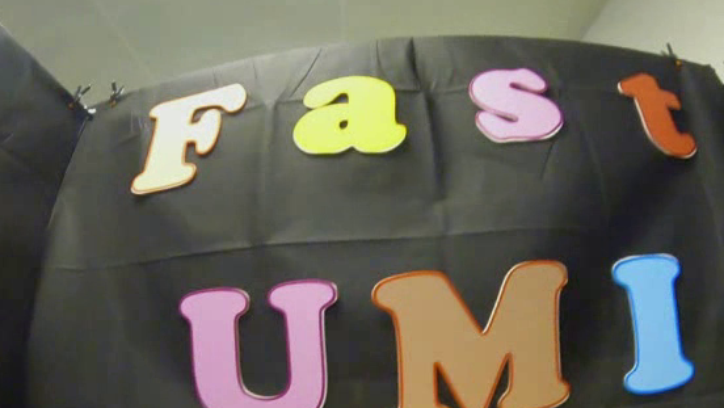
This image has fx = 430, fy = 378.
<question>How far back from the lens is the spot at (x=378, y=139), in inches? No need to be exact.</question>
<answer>32</answer>
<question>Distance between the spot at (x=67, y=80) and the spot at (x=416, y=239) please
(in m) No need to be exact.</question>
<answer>2.87</answer>
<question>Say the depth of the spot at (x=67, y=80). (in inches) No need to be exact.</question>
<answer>89</answer>
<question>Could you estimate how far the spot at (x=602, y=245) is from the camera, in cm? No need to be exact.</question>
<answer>63</answer>
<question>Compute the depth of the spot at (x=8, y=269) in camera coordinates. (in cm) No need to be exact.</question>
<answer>66</answer>
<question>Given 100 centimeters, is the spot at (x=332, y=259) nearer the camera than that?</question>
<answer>Yes.</answer>
